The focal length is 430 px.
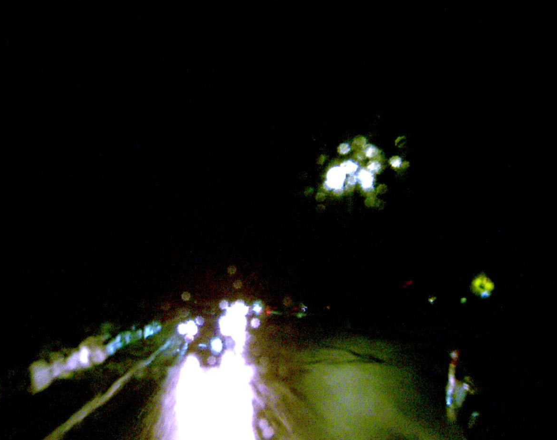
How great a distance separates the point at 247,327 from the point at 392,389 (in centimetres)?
2491

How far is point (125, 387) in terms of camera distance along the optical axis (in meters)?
8.25

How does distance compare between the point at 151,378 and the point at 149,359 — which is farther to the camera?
the point at 149,359

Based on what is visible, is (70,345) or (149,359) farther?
(149,359)

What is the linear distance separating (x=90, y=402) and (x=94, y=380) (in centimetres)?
149

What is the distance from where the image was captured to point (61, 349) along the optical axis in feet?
24.6

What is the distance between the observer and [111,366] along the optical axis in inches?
386

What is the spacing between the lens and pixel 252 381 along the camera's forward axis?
912 centimetres

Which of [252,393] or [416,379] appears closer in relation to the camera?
[252,393]

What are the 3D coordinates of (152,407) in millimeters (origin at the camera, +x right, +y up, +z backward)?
(-2093, -3103, -6674)

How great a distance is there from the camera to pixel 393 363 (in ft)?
38.7

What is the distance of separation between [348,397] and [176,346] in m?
11.6

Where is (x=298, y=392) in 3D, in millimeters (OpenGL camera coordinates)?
(428, -3235, -7926)

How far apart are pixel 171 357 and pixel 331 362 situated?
207 inches

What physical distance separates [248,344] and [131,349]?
19.1ft

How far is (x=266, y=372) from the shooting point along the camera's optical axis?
1029 centimetres

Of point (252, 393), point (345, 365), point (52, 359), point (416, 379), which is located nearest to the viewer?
point (52, 359)

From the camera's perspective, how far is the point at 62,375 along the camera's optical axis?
717 centimetres

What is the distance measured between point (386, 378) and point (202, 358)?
6.54 m

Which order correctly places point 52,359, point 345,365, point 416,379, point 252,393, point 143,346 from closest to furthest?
point 52,359 → point 252,393 → point 416,379 → point 345,365 → point 143,346

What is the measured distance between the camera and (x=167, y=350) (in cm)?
1611

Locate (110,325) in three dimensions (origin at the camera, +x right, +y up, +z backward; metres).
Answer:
(-4.79, -2.92, -11.64)

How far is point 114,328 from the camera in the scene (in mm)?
12060
